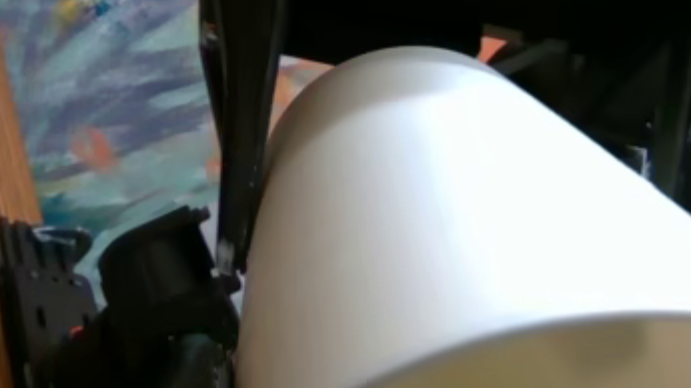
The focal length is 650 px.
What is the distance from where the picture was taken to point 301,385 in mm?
66

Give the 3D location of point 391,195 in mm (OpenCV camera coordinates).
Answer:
(5, 0, 83)

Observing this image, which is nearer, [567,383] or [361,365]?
[361,365]

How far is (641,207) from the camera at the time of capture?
80mm

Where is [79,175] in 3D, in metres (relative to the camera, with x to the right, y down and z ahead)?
(-0.440, -0.030, 1.025)

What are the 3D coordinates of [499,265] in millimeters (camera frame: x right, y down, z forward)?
(14, 7, 66)

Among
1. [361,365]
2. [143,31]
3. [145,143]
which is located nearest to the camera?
[361,365]

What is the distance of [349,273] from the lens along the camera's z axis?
0.07 metres

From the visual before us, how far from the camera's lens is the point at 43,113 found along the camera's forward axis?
895 mm

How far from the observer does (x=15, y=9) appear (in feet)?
2.46

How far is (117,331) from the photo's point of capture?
34.9 centimetres

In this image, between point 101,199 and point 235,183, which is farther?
point 101,199

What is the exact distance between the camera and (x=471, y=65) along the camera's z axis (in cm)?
12.4

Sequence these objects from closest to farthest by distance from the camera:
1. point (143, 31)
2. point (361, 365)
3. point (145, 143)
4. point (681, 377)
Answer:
point (361, 365)
point (681, 377)
point (143, 31)
point (145, 143)

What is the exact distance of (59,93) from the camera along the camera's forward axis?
2.895 ft

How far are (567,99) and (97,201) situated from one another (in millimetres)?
1044

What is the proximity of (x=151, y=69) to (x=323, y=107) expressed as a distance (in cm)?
88.7

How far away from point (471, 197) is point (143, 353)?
30.1 cm

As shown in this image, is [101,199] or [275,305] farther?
[101,199]

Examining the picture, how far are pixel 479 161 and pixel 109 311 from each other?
30.8 centimetres

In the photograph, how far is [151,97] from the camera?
0.98 m

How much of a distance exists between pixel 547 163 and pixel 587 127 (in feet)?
0.28
